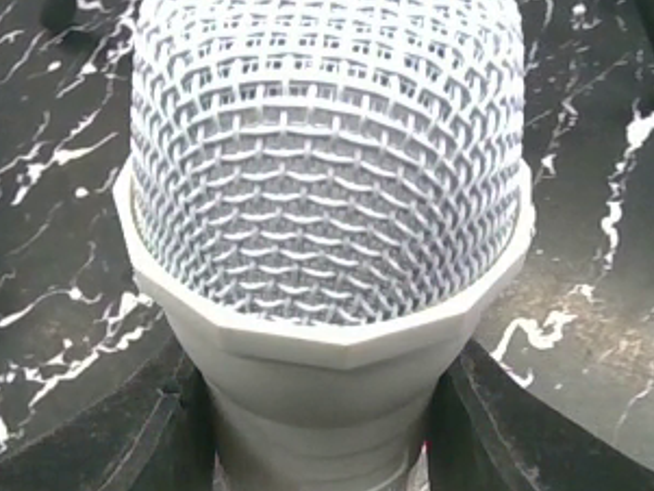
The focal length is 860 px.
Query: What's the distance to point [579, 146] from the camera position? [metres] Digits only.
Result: 0.429
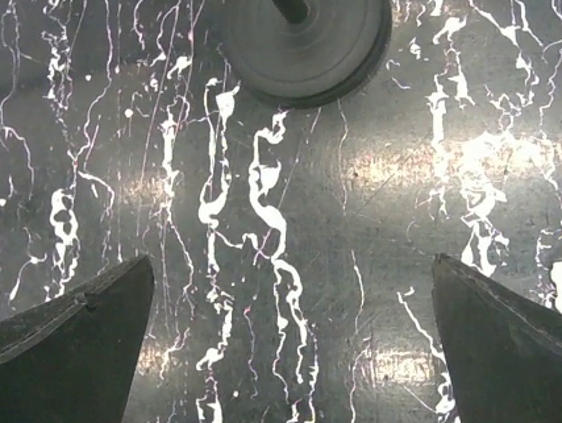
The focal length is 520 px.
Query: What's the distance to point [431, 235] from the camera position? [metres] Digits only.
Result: 0.317
